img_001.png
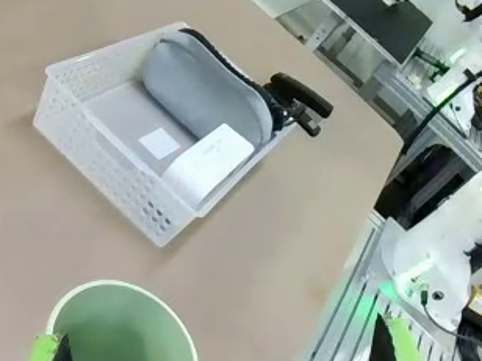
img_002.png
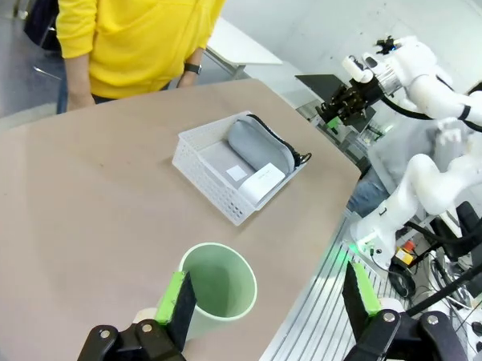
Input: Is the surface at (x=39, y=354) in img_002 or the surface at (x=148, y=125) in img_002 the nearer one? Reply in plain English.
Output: The surface at (x=39, y=354) in img_002, I think.
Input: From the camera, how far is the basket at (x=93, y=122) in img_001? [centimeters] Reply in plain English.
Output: The basket at (x=93, y=122) in img_001 sits about 52.3 centimeters away.
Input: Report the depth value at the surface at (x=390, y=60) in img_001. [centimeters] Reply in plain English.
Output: About 186.6 centimeters from the camera.
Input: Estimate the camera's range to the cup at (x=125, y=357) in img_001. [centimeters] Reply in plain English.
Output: 34.4 centimeters.
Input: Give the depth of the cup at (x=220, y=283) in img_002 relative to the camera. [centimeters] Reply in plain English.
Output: I'd say 34.6 centimeters.
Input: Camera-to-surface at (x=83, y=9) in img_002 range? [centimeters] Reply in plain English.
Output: I'd say 49.5 centimeters.
